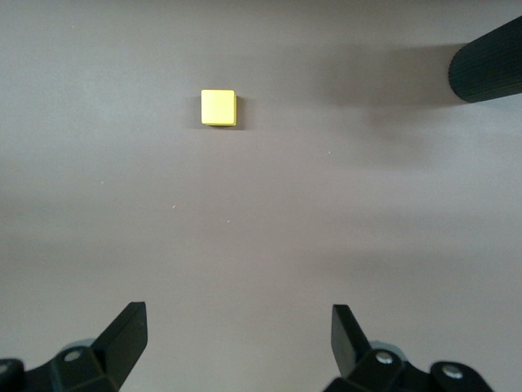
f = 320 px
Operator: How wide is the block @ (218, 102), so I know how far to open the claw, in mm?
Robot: Roughly 52 mm.
